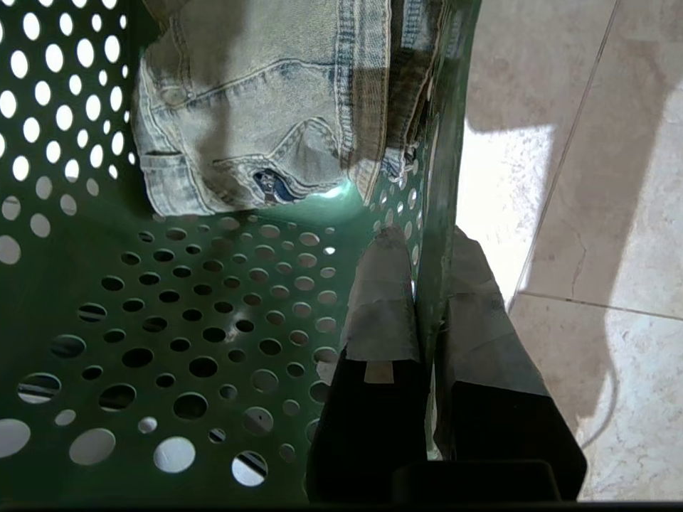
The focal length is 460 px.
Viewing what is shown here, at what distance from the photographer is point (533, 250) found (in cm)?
48.0

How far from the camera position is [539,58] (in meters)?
0.403

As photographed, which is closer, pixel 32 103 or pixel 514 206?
pixel 32 103

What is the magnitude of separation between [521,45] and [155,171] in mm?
324

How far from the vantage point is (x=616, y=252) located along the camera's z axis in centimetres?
46.9

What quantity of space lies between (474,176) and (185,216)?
28.0 cm

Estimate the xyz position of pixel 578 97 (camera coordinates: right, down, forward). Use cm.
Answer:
(22.0, -14.7, 41.2)

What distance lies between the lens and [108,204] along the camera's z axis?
0.278 meters

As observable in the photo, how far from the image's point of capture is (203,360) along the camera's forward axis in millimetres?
227

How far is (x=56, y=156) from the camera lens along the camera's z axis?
0.794 ft

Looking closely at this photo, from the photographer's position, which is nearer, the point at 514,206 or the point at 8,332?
the point at 8,332

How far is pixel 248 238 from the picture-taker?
1.037ft

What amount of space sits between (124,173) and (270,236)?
0.097m

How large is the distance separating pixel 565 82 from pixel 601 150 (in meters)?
0.077

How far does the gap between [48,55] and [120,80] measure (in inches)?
2.02

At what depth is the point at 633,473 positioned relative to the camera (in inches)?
23.39

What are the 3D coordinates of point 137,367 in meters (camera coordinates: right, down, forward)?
(-0.092, 0.051, 0.216)

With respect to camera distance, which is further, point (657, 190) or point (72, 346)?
point (657, 190)

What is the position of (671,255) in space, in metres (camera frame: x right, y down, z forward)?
(0.351, 0.000, 0.464)

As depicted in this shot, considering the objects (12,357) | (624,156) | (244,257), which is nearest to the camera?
(12,357)

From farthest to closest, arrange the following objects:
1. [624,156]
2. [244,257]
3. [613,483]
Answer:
1. [613,483]
2. [624,156]
3. [244,257]

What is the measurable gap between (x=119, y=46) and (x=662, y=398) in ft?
2.164

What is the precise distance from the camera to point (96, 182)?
0.271m
